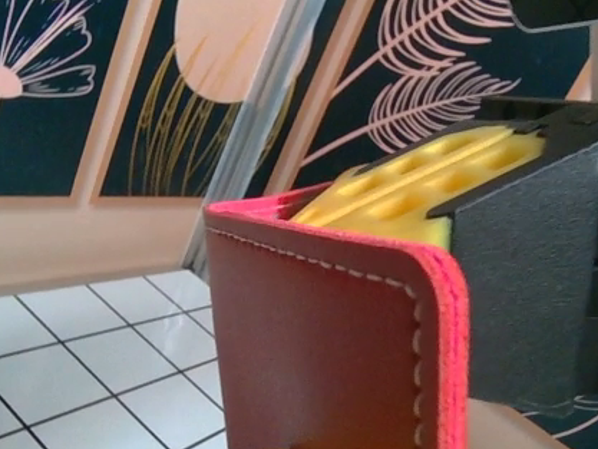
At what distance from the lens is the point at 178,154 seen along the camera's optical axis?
34.32 inches

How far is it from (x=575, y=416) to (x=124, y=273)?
2.213 feet

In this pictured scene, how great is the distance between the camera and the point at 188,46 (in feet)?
2.570

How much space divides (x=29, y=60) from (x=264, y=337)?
0.631 m

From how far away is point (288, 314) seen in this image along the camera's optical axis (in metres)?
0.087

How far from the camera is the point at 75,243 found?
805 millimetres

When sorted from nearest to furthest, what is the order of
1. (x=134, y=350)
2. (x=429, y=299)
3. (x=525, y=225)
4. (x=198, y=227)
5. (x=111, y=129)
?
(x=429, y=299)
(x=525, y=225)
(x=134, y=350)
(x=111, y=129)
(x=198, y=227)

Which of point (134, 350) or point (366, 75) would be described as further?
point (366, 75)

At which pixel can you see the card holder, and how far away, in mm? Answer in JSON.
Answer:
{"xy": [321, 385], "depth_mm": 78}

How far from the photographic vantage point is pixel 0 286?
72.3 centimetres

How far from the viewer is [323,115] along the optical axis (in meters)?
0.887

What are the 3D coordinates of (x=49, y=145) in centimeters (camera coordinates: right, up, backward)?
(-29.2, 9.1, -70.1)

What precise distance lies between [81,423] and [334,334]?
22.61 inches

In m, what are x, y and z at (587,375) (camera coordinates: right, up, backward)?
(0.064, -0.033, -0.118)

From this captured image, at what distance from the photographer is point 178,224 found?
0.953 metres

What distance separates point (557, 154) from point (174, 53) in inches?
28.65

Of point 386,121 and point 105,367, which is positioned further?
point 386,121

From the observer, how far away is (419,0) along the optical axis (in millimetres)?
793
